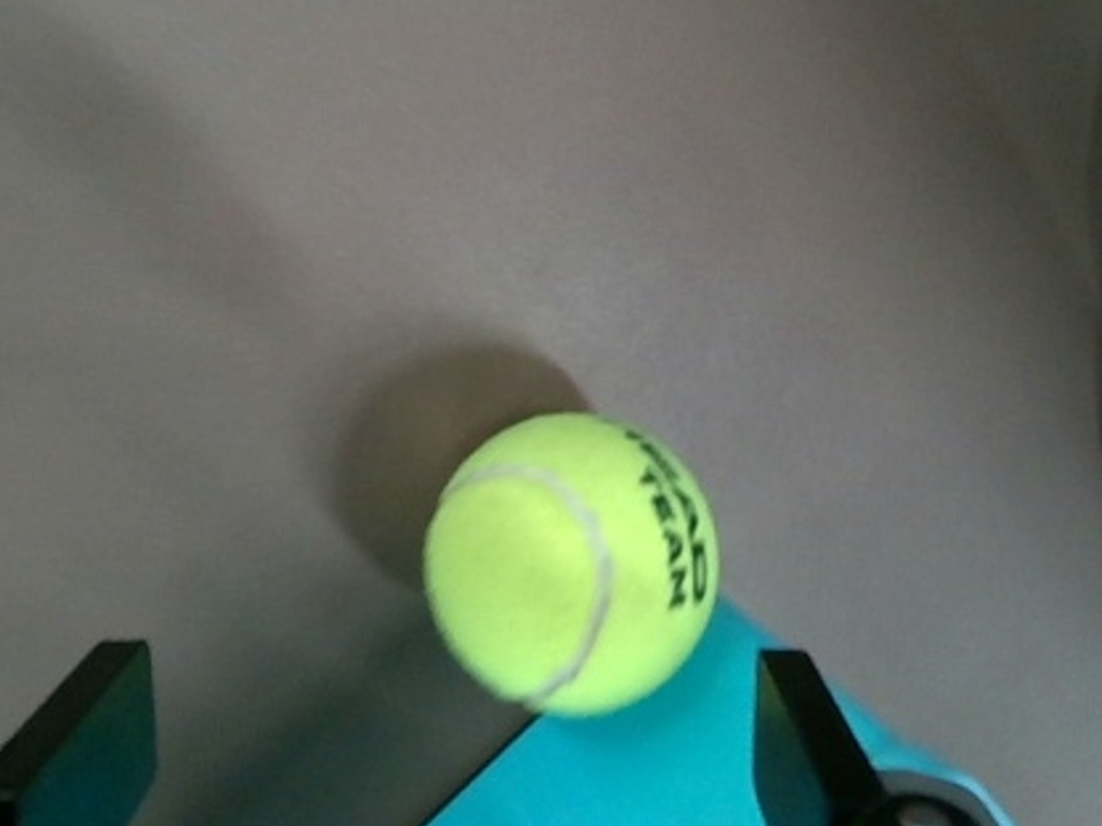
Q: will need to grip the tennis ball, how wide is it
A: I'd put it at 2.6 inches.
